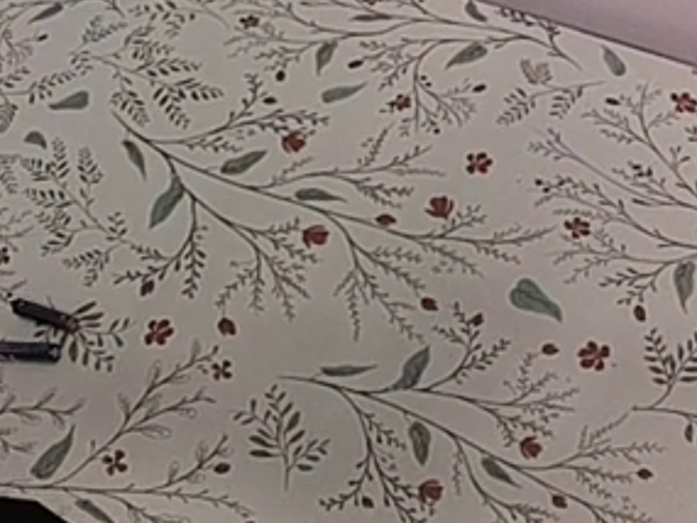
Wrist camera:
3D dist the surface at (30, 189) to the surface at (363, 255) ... 9.1 in
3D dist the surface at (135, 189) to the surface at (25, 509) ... 14.9 in
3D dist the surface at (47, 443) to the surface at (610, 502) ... 11.4 in
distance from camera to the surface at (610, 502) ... 14.9 in
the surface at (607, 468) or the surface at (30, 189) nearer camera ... the surface at (607, 468)
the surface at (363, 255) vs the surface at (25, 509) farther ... the surface at (363, 255)
